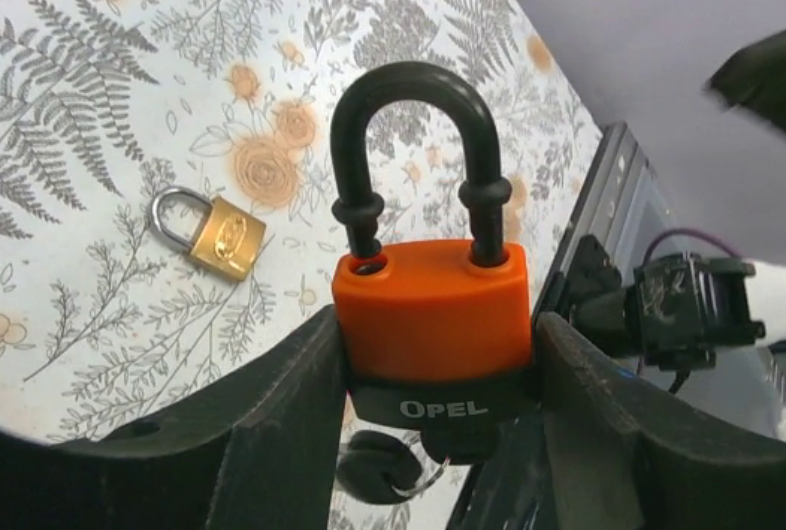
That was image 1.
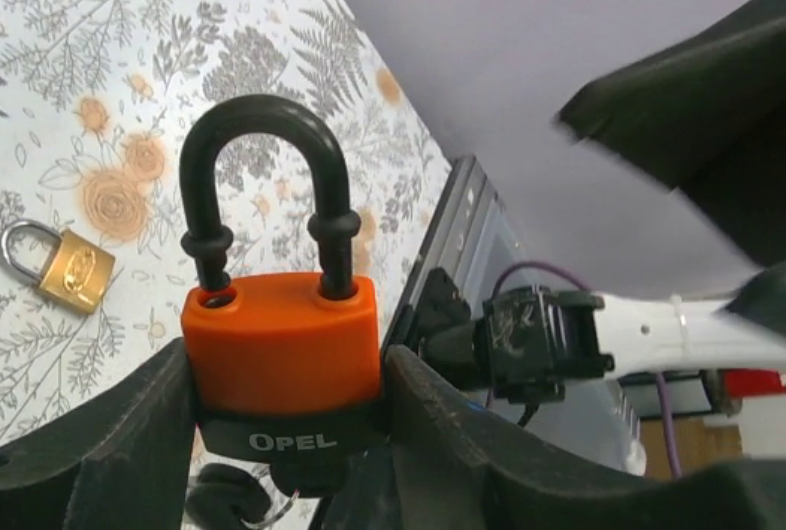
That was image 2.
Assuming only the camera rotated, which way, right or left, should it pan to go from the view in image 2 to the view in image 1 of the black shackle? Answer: left
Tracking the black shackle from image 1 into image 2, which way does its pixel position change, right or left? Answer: left
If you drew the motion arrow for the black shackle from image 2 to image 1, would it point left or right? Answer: right
